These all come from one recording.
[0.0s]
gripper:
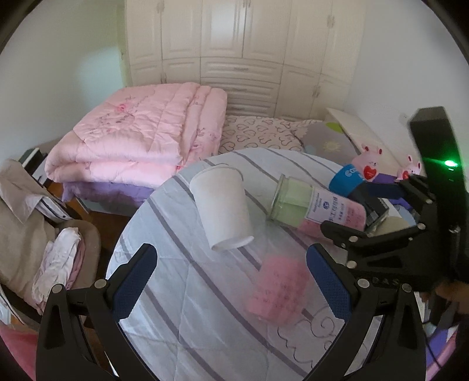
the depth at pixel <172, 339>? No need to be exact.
139 millimetres

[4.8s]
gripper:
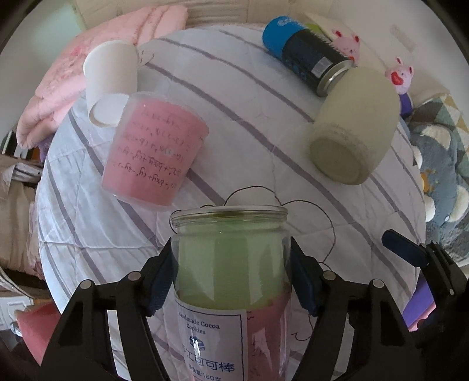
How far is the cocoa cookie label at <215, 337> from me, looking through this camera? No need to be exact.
59 millimetres

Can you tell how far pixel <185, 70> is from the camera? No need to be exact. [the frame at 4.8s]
176 millimetres

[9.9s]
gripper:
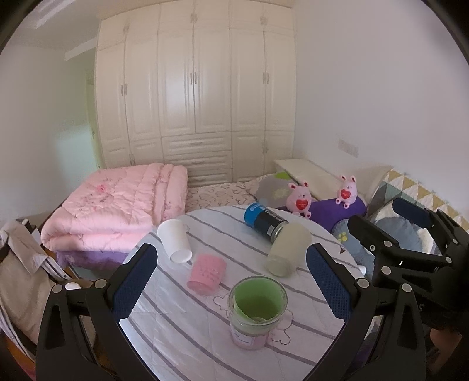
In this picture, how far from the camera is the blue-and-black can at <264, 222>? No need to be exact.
422 millimetres

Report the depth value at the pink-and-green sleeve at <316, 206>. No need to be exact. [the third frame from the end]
198 millimetres

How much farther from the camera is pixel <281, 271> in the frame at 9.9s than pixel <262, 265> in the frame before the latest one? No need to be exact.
246 millimetres

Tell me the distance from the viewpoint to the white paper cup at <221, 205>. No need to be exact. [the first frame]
195 millimetres

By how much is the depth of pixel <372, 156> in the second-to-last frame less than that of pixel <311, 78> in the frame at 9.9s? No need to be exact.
1359 millimetres

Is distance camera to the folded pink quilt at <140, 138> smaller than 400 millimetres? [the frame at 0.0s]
No

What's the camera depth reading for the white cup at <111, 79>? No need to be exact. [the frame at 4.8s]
113 millimetres

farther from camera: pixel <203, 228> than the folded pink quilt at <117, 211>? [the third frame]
No

